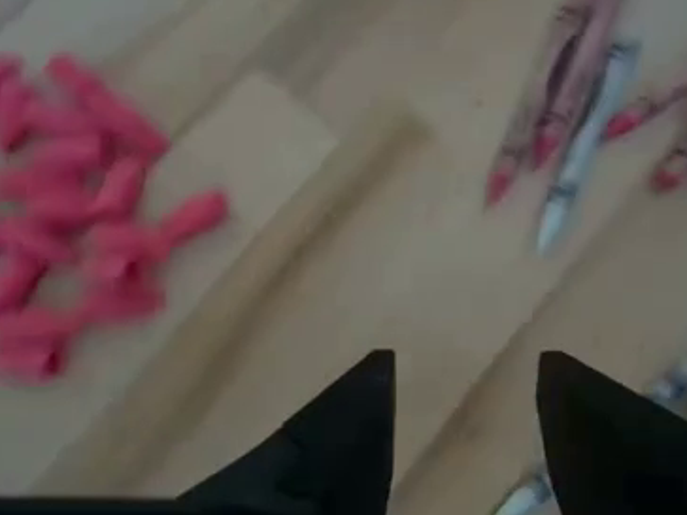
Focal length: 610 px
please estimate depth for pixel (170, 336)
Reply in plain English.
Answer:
Approximately 0.216 m.
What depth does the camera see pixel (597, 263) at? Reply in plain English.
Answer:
0.217 m from the camera.
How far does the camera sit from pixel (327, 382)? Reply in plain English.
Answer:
It's about 0.214 m away.
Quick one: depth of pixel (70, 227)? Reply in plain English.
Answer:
Looks like 0.214 m.
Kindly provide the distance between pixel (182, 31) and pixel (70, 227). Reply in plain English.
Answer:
roughly 0.080 m
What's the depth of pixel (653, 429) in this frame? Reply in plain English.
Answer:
0.070 m from the camera.
